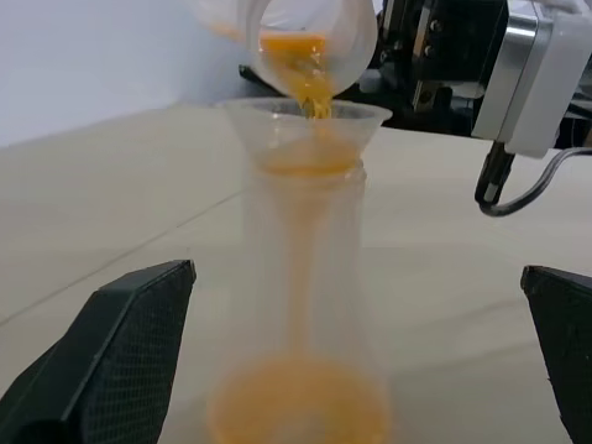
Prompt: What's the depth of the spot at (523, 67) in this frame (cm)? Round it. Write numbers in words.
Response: sixteen centimetres

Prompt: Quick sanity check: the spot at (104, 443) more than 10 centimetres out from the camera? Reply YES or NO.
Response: NO

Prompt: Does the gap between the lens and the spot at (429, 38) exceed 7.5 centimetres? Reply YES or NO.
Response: YES

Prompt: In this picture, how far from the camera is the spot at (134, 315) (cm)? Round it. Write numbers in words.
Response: seven centimetres

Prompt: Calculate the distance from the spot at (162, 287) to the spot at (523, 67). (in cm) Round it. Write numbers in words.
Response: fourteen centimetres

